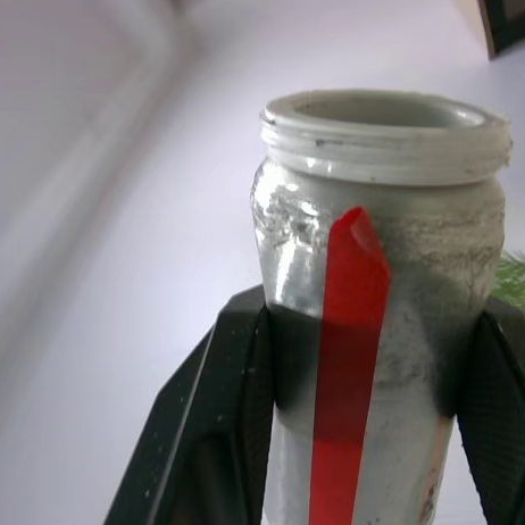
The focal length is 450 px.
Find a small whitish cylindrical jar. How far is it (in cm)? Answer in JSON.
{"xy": [415, 159], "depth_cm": 6.1}
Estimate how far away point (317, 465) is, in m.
0.082
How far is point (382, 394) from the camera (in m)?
0.074
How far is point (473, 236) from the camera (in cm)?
6.7
